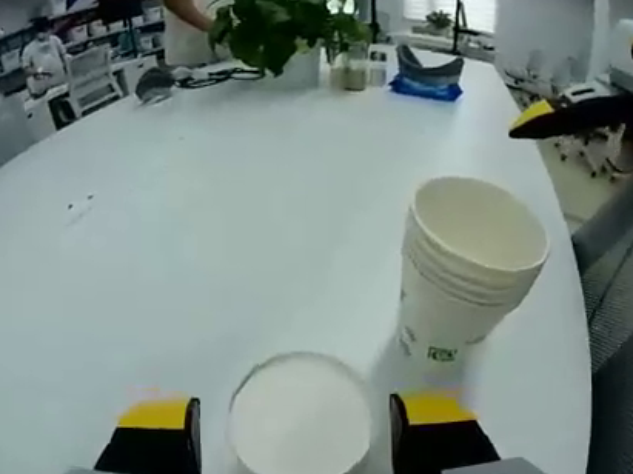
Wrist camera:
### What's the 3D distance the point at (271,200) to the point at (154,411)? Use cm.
They're about 28.7 centimetres apart.

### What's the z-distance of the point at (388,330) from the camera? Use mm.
It's roughly 224 millimetres from the lens.

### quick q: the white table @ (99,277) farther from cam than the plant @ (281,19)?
No.

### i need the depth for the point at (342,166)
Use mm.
Its depth is about 416 millimetres.

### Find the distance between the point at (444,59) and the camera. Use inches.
The camera is 51.6 inches from the point at (444,59).

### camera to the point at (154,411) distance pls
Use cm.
Close to 8.4 centimetres.

